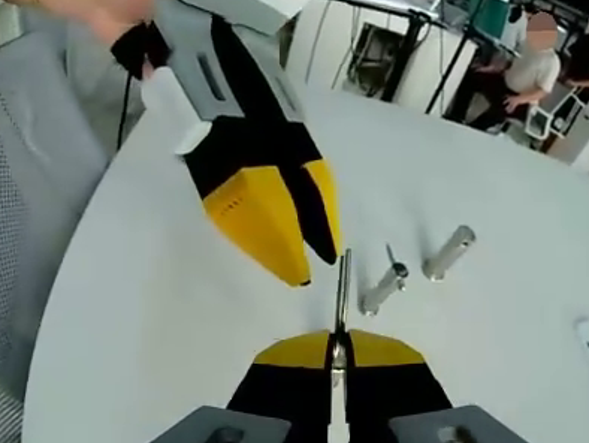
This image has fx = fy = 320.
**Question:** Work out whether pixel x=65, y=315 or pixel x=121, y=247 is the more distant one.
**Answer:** Pixel x=121, y=247

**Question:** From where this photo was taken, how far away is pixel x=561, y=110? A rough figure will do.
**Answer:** About 1786 mm

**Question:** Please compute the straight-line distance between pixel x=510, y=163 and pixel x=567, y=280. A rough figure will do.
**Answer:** About 281 mm

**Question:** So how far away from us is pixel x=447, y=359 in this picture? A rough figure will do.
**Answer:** About 237 mm

